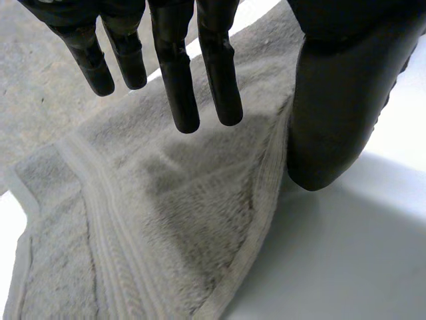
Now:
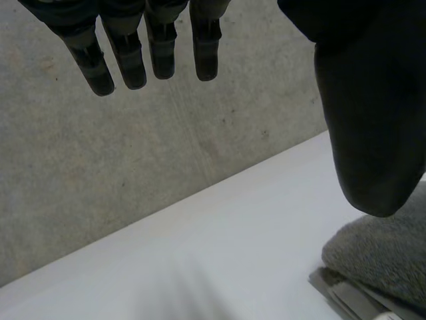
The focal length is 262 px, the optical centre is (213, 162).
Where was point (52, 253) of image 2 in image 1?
out of view
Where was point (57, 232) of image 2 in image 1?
out of view
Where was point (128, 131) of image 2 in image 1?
[19, 34]
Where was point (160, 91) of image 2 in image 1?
out of view
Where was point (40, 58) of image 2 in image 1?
out of view
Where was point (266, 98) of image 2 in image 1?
out of view
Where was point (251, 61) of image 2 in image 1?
out of view
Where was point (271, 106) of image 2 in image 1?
out of view
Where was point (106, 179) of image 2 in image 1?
[19, 97]
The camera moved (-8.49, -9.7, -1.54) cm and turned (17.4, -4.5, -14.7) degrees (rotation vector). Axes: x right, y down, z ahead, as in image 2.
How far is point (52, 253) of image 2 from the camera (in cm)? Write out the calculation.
In image 1: out of view, so can't triangulate
Depth ~ 59.9 cm
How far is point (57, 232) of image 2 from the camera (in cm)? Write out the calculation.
In image 1: out of view, so can't triangulate
Depth ~ 60.0 cm
